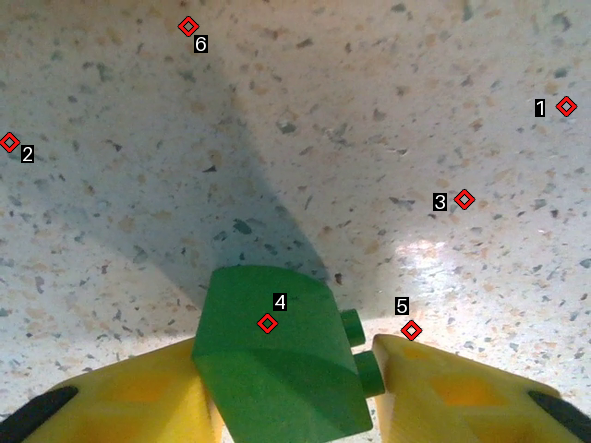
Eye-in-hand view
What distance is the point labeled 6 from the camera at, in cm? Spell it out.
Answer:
seven centimetres
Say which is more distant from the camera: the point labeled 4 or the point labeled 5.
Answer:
the point labeled 5
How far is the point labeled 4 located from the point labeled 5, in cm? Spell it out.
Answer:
five centimetres
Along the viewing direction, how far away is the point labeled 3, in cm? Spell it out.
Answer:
nine centimetres
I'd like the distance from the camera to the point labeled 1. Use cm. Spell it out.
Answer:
eight centimetres
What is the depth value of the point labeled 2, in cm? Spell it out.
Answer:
eight centimetres
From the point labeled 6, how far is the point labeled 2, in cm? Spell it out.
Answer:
five centimetres
